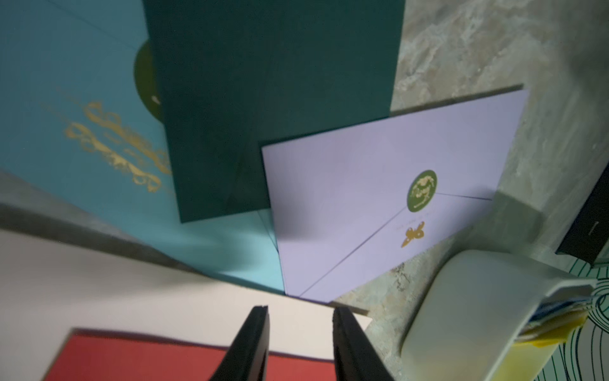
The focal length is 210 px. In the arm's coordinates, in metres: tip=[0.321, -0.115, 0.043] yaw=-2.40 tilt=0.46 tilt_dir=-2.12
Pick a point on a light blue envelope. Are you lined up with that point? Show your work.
Light blue envelope: pixel (99, 138)
Spot straight below the gripper: (276, 269)
Gap right in the picture ≈ -0.060 m
Gap up in the picture ≈ 0.072 m
Picture right, in the arm's axes = (cos(yaw), sin(yaw)) = (cos(-2.40), sin(-2.40)) = (-0.737, -0.675)
Picture up, in the arm's axes = (-sin(yaw), cos(yaw)) = (0.675, -0.737)
Move = gap right × picture right + gap up × picture up = -0.060 × (-0.737, -0.675) + 0.072 × (0.675, -0.737) = (0.093, -0.013) m
New position = tip + move = (0.321, -0.115) + (0.093, -0.013) = (0.414, -0.128) m
Distance to move = √(0.093² + (-0.013)²) = 0.094 m
Lined up (within 0.02 m)? 0.094 ≥ 0.02, so no
